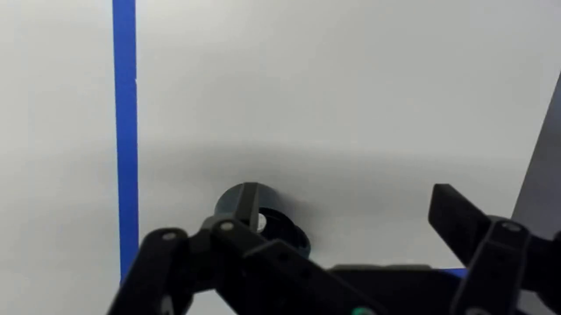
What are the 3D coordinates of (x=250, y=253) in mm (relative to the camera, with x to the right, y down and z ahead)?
(-9, 28, 94)

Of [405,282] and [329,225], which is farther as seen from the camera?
[329,225]

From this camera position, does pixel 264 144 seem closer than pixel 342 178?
Yes

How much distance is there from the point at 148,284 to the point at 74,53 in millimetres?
363

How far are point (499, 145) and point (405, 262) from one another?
0.24 metres

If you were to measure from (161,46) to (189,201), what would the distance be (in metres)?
0.20

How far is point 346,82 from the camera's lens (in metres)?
0.42

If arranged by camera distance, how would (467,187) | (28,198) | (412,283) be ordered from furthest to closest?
(467,187), (28,198), (412,283)

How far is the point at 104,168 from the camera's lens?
39.9cm

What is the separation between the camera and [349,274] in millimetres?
93

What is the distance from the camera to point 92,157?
1.286 feet

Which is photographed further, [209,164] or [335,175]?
[335,175]

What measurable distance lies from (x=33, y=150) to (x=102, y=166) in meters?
0.07

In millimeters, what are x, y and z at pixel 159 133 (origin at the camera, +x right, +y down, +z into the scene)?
(-153, -32, 398)

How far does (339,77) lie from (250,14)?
136mm

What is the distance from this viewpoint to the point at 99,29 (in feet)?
1.16

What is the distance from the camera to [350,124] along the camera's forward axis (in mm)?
444

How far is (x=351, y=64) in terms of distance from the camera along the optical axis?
41.8cm

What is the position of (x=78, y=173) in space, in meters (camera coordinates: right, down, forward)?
(-0.250, 0.018, 0.395)

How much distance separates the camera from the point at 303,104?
16.66 inches

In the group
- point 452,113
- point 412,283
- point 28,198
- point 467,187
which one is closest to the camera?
point 412,283

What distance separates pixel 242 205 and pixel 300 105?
306 mm

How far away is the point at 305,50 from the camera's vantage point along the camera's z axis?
1.317ft
